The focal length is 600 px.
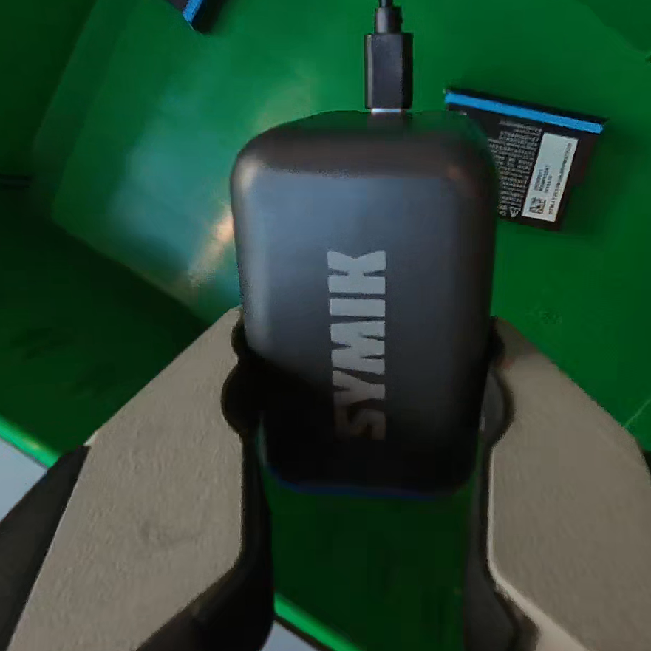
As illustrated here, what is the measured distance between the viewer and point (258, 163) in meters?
0.10

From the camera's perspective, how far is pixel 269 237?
0.349 feet

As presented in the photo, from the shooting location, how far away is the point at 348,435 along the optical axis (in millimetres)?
117

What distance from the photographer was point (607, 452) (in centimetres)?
8.6

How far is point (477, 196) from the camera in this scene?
0.10m

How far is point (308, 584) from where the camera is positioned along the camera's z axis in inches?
6.89

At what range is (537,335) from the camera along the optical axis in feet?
0.77

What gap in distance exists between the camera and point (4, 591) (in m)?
0.07

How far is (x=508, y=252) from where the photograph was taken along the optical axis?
230 mm
